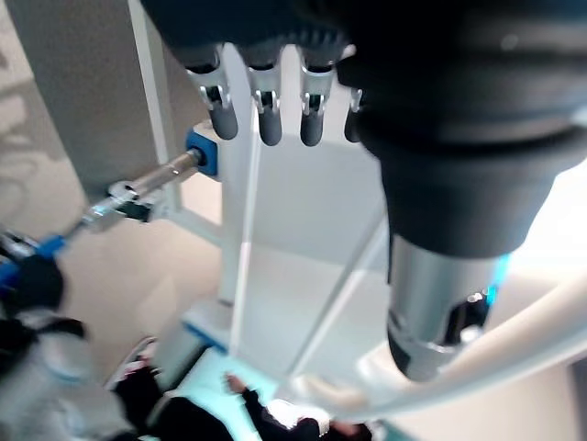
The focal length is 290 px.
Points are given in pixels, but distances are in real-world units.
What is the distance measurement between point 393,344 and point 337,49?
10.3 centimetres

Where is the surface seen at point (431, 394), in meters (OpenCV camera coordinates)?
(0.140, 0.167, 0.303)

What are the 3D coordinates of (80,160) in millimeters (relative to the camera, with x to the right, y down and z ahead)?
(-425, -147, 556)

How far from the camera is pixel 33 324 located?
253 millimetres

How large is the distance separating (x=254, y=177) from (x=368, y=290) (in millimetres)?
148

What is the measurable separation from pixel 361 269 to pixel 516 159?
211 millimetres

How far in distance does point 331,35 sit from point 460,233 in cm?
5.3

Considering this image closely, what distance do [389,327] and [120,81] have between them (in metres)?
0.675

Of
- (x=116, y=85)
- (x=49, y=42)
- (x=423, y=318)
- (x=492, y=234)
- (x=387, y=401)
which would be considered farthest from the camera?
(x=116, y=85)

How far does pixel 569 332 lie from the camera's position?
0.202 m

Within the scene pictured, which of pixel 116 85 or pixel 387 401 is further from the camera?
pixel 116 85

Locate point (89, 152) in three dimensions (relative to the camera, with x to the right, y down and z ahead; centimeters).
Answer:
(-41.2, -16.5, 56.2)

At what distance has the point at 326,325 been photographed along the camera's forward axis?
326 millimetres

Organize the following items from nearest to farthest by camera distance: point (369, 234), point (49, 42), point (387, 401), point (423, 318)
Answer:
point (423, 318) → point (369, 234) → point (387, 401) → point (49, 42)

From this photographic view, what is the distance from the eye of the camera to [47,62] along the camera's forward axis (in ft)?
1.460

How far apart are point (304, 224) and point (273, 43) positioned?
0.629ft

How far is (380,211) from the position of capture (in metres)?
0.217

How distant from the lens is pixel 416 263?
72 mm

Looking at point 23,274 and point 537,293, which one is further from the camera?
point 23,274

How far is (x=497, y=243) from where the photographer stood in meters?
0.061

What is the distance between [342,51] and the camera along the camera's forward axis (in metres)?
0.111

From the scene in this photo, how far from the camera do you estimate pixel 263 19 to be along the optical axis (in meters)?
0.064

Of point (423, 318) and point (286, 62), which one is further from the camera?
point (286, 62)
